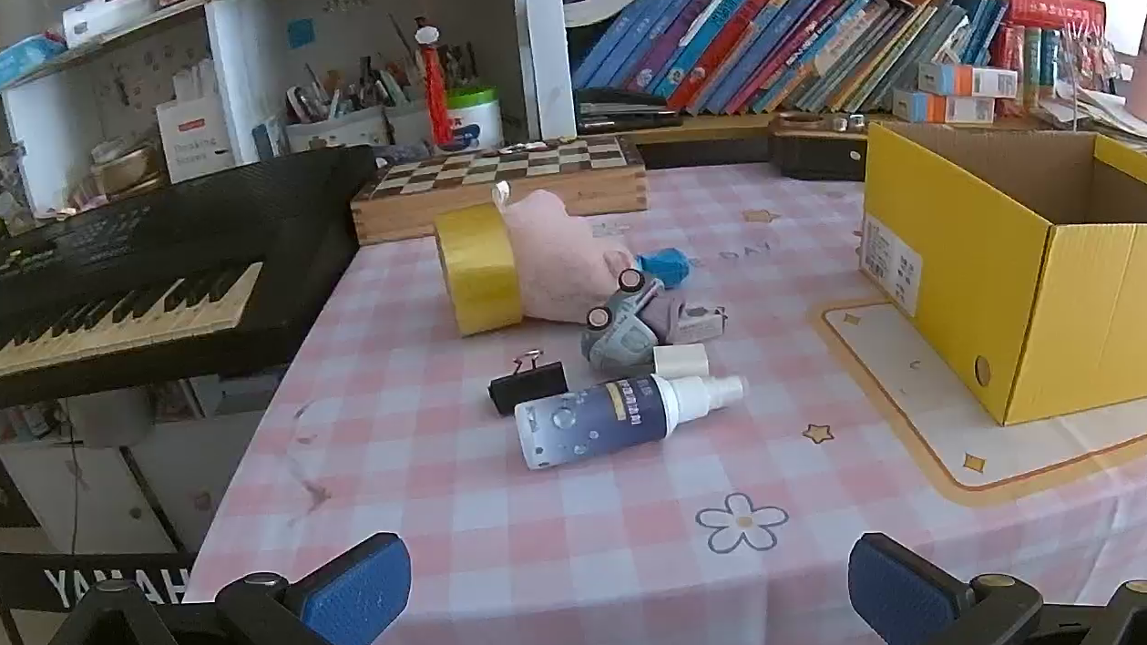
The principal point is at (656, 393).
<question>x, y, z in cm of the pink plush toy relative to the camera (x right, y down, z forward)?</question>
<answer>(-4.1, -6.8, 42.1)</answer>
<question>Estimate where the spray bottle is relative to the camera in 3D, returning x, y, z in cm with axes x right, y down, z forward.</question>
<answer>(-1.2, 1.8, 33.3)</answer>
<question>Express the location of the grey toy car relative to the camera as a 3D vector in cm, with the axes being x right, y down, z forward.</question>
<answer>(-0.2, -3.4, 38.1)</answer>
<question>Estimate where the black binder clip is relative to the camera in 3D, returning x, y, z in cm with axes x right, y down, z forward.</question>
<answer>(-5.4, 0.1, 37.6)</answer>
